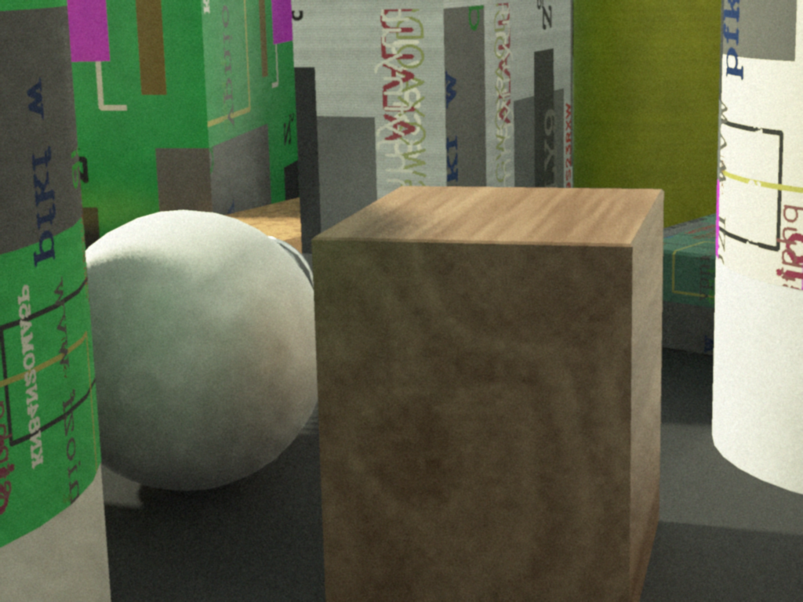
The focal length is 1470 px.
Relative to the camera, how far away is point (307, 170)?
0.344m

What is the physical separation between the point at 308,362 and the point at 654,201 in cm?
7.5

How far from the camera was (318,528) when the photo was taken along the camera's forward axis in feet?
0.892

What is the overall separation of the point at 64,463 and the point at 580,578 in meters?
0.086

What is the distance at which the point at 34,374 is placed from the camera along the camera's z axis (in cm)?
16.4

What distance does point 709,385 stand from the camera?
0.357m

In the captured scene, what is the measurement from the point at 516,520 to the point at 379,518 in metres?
0.021

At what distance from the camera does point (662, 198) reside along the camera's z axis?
0.255 meters

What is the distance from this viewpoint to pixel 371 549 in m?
0.229

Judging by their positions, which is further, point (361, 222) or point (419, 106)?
point (419, 106)

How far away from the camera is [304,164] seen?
0.344 m

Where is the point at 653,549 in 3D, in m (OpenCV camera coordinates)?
(0.044, 0.044, 0.258)

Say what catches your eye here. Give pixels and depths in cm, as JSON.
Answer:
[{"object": "bulb", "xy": [199, 348], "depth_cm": 26.5}]

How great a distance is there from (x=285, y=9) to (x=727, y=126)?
0.227m

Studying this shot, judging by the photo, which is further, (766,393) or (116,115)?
(116,115)

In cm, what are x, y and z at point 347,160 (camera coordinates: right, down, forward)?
(-1.2, -3.2, 33.9)

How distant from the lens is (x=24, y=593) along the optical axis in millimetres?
165
